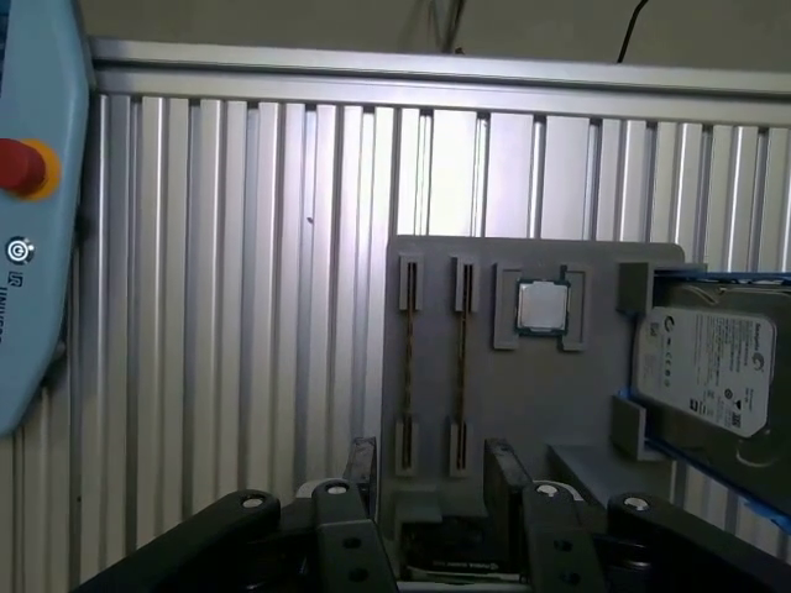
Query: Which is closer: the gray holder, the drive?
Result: The drive
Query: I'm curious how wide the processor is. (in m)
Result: About 0.032 m
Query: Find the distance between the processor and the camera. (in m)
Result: About 0.320 m
